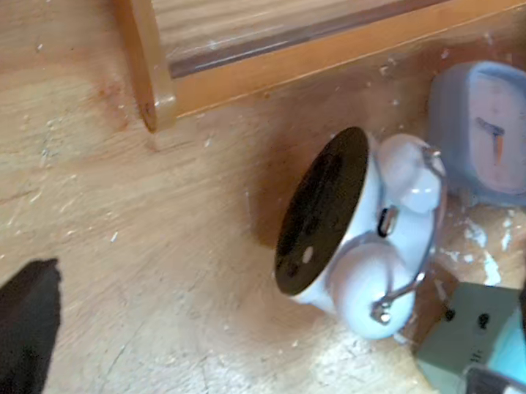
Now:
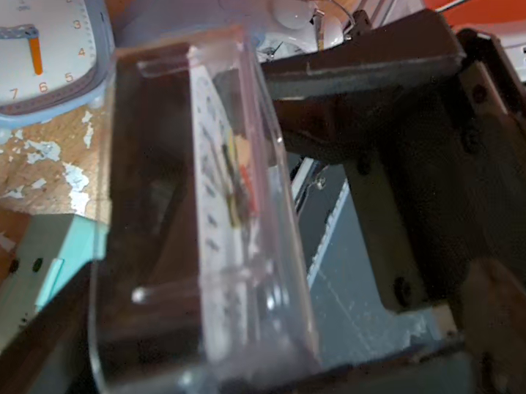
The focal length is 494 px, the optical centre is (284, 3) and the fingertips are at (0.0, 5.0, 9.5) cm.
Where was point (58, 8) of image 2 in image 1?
[514, 120]
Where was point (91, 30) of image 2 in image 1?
out of view
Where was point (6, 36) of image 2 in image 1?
[482, 127]
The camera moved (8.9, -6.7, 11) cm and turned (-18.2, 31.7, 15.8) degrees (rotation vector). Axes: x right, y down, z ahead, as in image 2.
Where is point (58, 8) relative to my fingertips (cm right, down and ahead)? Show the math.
Same point in image 1: (514, 120)
Lens distortion: small
Corrected for the turn = (514, 120) rotated by (18.2, -31.7, -15.8) degrees = (225, -68)
Disparity in x = 225 − 58 = 167 px
Pixels from centre = 225 − 284 = -59 px
Depth = (focal length × move right − pixels from centre × move ahead) ÷ disparity = (494 × 8.9 − (-59) × 11) ÷ 167 = (4396.6 − (-649)) ÷ 167 = 5045.6 ÷ 167 = 30.2 cm
Right of the camera = (x − centre x) × depth ÷ focal length = (58 − 284) × 30.2 ÷ 494 = -13.8 cm
Down from the camera = (y − centre y) × depth ÷ focal length = (8 − 3) × 30.2 ÷ 494 = 0.3 cm
Offset = (right, down, depth) − fingertips = (-13.8, 0.3, 30.2) − (0.0, 5.0, 9.5) = (-13.8, -4.7, 20.7) cm
Between the fingers? no
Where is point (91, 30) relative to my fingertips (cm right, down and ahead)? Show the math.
Same point in image 1: out of view, so can't triangulate
Estimated depth ≈ 31.4 cm
Right of the camera = (x − centre x) × depth ÷ focal length = (91 − 284) × 31.4 ÷ 494 = -12.3 cm
Down from the camera = (y − centre y) × depth ÷ focal length = (30 − 3) × 31.4 ÷ 494 = 1.7 cm
Offset = (right, down, depth) − fingertips = (-12.3, 1.7, 31.4) − (0.0, 5.0, 9.5) = (-12.3, -3.3, 21.9) cm
Between the fingers? no
